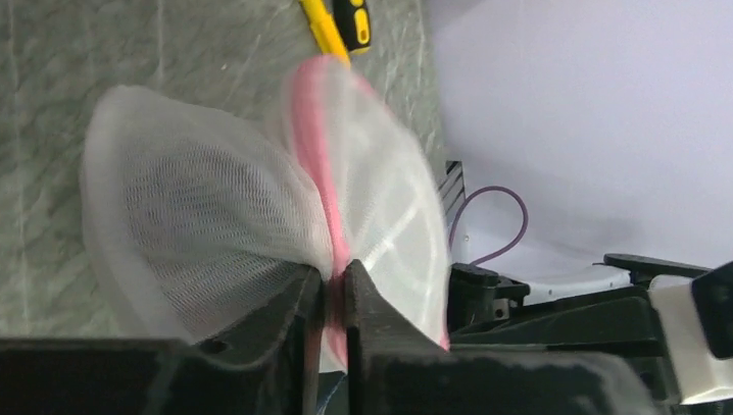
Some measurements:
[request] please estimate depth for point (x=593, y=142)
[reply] 63.0 centimetres.
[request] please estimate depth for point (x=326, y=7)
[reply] 38.8 centimetres.
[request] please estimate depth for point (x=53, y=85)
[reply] 20.6 centimetres.
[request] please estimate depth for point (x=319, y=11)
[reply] 36.1 centimetres.
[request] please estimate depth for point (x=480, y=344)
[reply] 23.3 centimetres.
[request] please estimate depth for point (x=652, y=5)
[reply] 52.8 centimetres.
